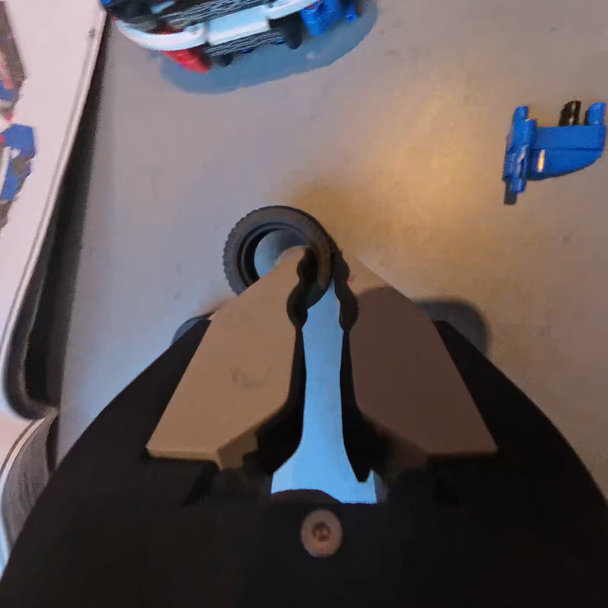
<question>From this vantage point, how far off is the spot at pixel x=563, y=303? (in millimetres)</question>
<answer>Roughly 131 mm.</answer>
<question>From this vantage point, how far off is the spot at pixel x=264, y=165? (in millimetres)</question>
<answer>Roughly 163 mm.</answer>
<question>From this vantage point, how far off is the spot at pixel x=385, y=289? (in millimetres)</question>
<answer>Roughly 106 mm.</answer>
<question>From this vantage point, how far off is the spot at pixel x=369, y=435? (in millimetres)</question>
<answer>Roughly 70 mm.</answer>
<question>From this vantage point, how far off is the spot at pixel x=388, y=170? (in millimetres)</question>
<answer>Roughly 145 mm.</answer>
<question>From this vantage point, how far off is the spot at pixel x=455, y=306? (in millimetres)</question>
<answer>Roughly 145 mm.</answer>
